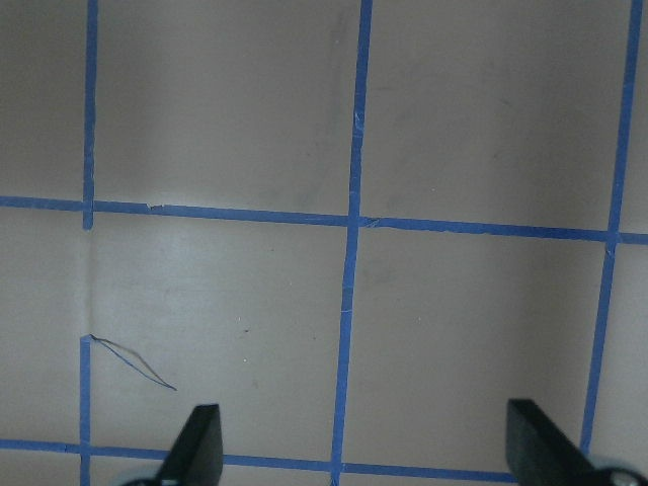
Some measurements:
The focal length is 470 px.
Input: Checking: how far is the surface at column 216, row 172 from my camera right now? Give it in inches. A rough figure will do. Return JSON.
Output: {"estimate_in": 17}
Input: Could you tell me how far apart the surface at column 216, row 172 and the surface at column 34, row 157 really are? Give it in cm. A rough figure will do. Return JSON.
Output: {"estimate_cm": 17}
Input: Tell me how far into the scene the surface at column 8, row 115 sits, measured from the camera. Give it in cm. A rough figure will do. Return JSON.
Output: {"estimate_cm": 43}
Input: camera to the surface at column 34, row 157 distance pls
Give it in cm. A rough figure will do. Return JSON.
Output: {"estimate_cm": 43}
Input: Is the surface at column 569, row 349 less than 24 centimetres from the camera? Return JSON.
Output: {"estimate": false}
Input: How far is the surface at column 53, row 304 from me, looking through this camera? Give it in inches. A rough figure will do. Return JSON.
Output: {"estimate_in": 18}
